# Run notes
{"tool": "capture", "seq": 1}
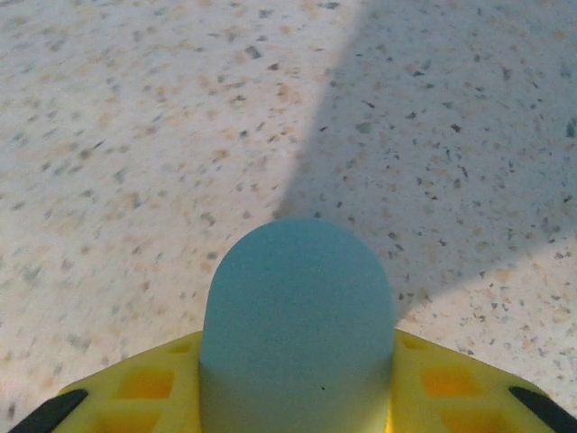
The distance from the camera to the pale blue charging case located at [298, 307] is 77 millimetres.
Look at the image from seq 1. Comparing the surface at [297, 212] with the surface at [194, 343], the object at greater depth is the surface at [297, 212].
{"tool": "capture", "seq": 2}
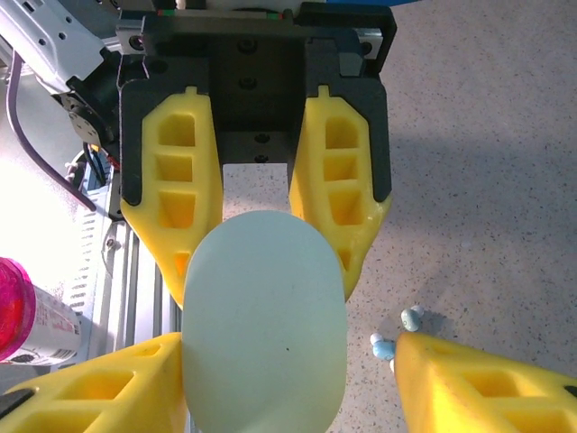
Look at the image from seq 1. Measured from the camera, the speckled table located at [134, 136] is 104 millimetres away.
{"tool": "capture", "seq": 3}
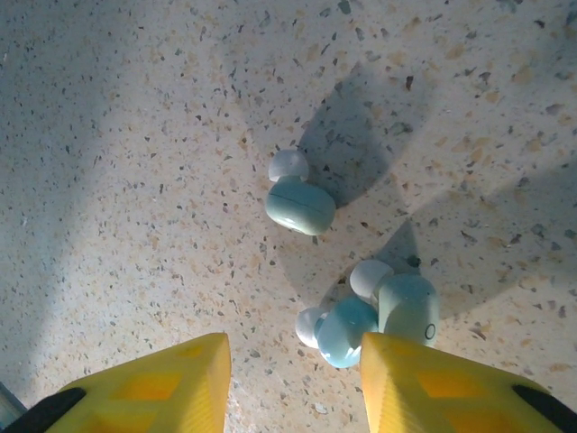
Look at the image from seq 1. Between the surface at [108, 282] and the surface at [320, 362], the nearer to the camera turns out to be the surface at [320, 362].
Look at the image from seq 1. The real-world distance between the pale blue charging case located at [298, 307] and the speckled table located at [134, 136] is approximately 70 millimetres.
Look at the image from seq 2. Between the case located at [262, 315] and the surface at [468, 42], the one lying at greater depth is the surface at [468, 42].
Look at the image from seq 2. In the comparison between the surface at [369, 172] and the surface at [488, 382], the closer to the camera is the surface at [488, 382].
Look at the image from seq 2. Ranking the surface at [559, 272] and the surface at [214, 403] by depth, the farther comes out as the surface at [559, 272].
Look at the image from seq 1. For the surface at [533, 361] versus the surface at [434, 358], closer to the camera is the surface at [434, 358].
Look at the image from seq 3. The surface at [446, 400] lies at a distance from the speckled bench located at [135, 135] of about 148 millimetres.
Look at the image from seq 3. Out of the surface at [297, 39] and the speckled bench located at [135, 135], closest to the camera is the surface at [297, 39].
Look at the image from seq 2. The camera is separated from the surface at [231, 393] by 80 millimetres.
